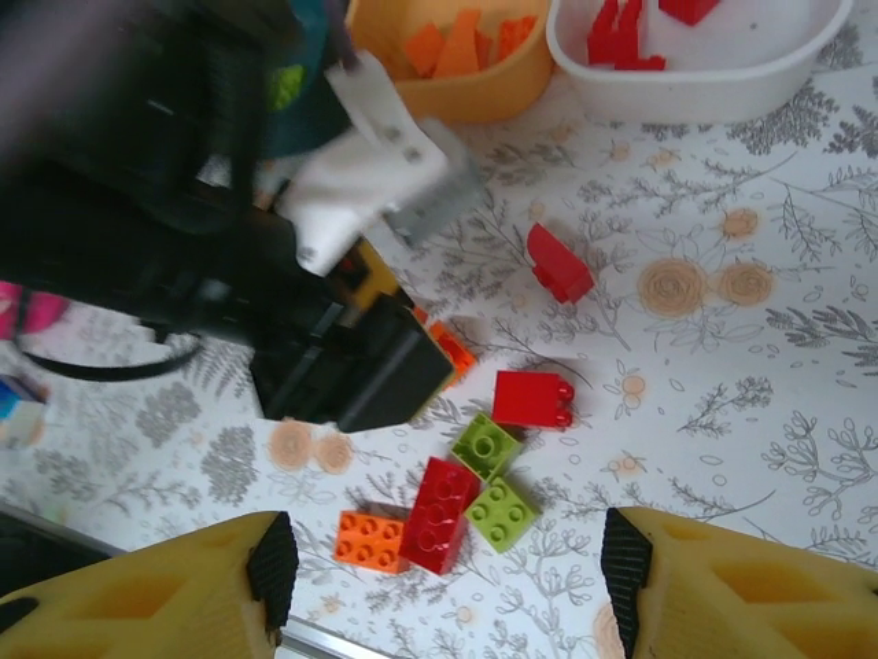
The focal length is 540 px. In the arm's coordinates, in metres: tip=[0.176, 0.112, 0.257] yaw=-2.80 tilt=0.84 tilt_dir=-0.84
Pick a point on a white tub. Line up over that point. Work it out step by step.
White tub: at (757, 40)
Spot straight below the gripper: (612, 512)
Error right in the image ≈ 0.128 m
Error up in the image ≈ 0.291 m
Image right, in the arm's axes = (cos(yaw), sin(yaw)) = (cos(-2.80), sin(-2.80)) = (-0.942, -0.335)
Image up, in the arm's axes = (-sin(yaw), cos(yaw)) = (0.335, -0.942)
Move = error right * image right + error up * image up = 0.128 * (-0.942, -0.335) + 0.291 * (0.335, -0.942) = (-0.023, -0.317) m
Target = tip + move = (0.176, 0.112) + (-0.023, -0.317) = (0.153, -0.205) m
Length of the move = sqrt((-0.023)^2 + (-0.317)^2) = 0.318 m
Lined up to begin with (within 0.02 m)? 0.318 >= 0.02, so no
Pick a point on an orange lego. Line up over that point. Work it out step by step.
Orange lego: at (366, 542)
Spot straight below the gripper: (612, 512)
Error right in the image ≈ -0.151 m
Error up in the image ≈ -0.016 m
Image right, in the arm's axes = (cos(yaw), sin(yaw)) = (cos(-2.80), sin(-2.80)) = (-0.942, -0.335)
Image up, in the arm's axes = (-sin(yaw), cos(yaw)) = (0.335, -0.942)
Move = error right * image right + error up * image up = -0.151 * (-0.942, -0.335) + (-0.016) * (0.335, -0.942) = (0.137, 0.066) m
Target = tip + move = (0.176, 0.112) + (0.137, 0.066) = (0.313, 0.178) m
Length of the move = sqrt(0.137^2 + 0.066^2) = 0.152 m
Lined up to begin with (within 0.02 m)? 0.152 >= 0.02, so no
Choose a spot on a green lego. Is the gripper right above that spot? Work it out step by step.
Green lego: at (501, 515)
Spot straight below the gripper: (612, 512)
Error right in the image ≈ -0.061 m
Error up in the image ≈ -0.001 m
Image right, in the arm's axes = (cos(yaw), sin(yaw)) = (cos(-2.80), sin(-2.80)) = (-0.942, -0.335)
Image up, in the arm's axes = (-sin(yaw), cos(yaw)) = (0.335, -0.942)
Move = error right * image right + error up * image up = -0.061 * (-0.942, -0.335) + (-0.001) * (0.335, -0.942) = (0.057, 0.021) m
Target = tip + move = (0.176, 0.112) + (0.057, 0.021) = (0.233, 0.133) m
Length of the move = sqrt(0.057^2 + 0.021^2) = 0.061 m
Lined up (within 0.02 m)? 0.061 >= 0.02, so no
